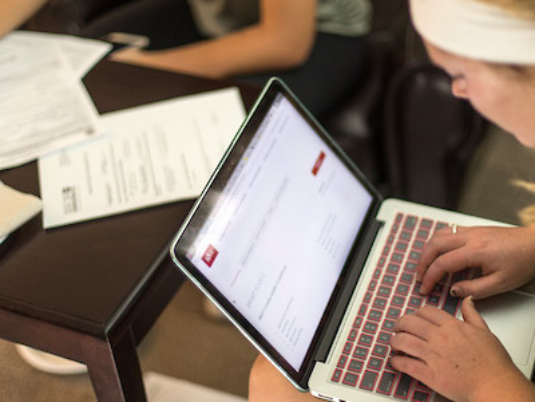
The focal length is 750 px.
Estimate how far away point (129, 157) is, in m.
1.032
